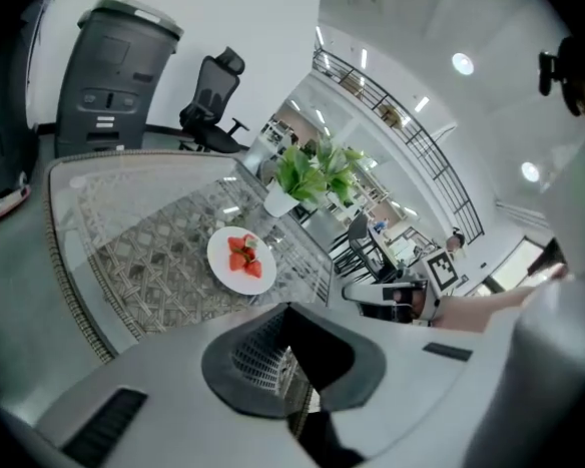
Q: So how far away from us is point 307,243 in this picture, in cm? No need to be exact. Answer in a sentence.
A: Seen from the camera, point 307,243 lies at a depth of 57 cm.
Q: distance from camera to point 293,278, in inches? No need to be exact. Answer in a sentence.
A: From the viewpoint of this photo, point 293,278 is 16 in away.
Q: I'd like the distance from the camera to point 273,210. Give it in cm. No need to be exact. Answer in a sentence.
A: From the lens, point 273,210 is about 49 cm away.
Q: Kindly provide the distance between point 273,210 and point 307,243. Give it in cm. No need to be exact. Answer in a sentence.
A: The direct distance between point 273,210 and point 307,243 works out to 18 cm.
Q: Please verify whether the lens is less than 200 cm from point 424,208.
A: Nope.
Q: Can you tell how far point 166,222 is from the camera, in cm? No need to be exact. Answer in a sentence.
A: Looking through the camera, point 166,222 is about 23 cm away.
